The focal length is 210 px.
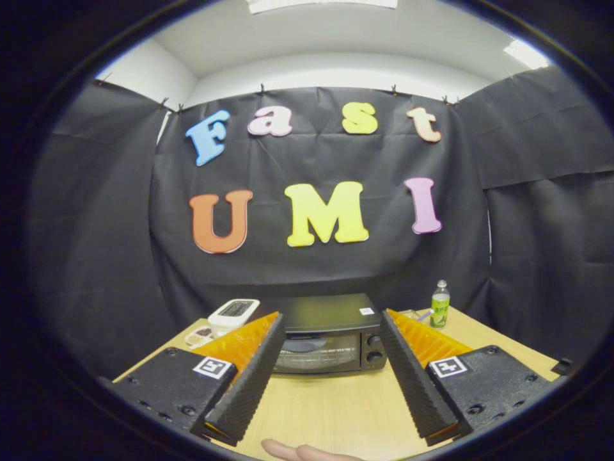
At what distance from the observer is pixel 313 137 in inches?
37.54

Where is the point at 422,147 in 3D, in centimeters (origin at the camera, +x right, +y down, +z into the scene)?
(60.3, -52.6, 92.7)

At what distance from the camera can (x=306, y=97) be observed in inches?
40.05

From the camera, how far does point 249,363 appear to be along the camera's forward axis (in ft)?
0.260

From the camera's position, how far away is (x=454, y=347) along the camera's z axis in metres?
0.071

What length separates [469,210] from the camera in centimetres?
83.1

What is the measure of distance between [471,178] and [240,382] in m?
1.285

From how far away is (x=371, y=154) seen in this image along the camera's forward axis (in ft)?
3.095

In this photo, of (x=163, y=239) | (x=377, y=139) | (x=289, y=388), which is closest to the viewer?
(x=289, y=388)

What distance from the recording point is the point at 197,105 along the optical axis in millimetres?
1010

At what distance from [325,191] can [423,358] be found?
0.866 metres

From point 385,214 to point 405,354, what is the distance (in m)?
0.840

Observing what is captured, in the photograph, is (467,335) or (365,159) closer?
(467,335)

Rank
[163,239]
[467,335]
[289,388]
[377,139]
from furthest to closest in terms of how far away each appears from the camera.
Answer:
[377,139] → [163,239] → [467,335] → [289,388]

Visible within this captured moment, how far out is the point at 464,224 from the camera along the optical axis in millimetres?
827

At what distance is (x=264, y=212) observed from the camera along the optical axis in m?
0.867

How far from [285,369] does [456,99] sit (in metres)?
2.042

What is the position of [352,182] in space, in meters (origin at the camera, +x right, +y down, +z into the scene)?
(0.200, -0.247, 0.905)

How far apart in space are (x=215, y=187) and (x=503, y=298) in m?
1.567

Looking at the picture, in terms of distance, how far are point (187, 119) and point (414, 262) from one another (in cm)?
159.8

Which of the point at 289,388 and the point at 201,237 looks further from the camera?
the point at 201,237

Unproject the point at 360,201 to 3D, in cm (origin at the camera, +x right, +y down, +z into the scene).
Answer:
(22.8, -14.6, 87.9)

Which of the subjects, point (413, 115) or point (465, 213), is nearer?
point (465, 213)
